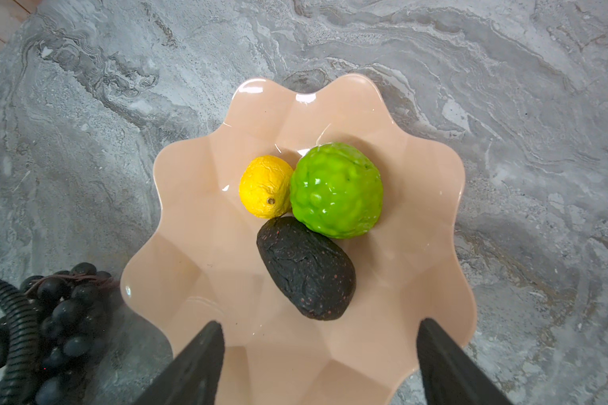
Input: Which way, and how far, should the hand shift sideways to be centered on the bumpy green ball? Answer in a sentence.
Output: The left-right offset of the bumpy green ball with respect to the end effector is 1.5 cm right.
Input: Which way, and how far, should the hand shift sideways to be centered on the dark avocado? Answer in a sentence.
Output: The left-right offset of the dark avocado with respect to the end effector is 0.3 cm left.
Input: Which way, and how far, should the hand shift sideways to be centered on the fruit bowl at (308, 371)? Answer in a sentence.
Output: The left-right offset of the fruit bowl with respect to the end effector is 0.5 cm left.
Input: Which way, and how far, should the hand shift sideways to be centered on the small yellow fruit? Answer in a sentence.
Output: The left-right offset of the small yellow fruit with respect to the end effector is 3.9 cm left.
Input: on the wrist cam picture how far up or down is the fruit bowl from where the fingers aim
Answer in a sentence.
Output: In the gripper's own frame, the fruit bowl's up/down displacement from the approach line is 10.8 cm down.
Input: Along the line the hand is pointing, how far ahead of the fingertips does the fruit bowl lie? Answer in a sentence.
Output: Counting only the direction the gripper points, the fruit bowl is ahead of the jaw tips by 5.0 cm.
